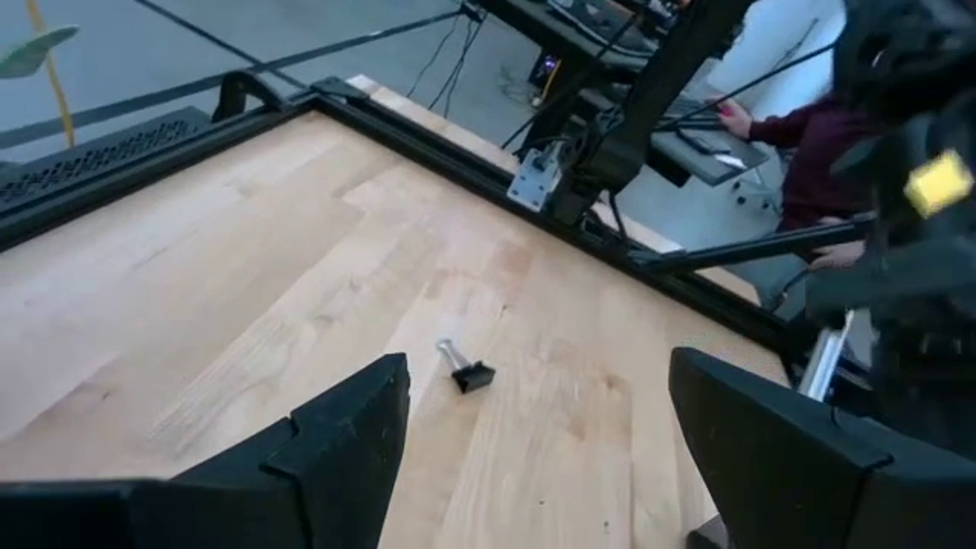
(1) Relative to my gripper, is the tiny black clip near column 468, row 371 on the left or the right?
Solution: Left.
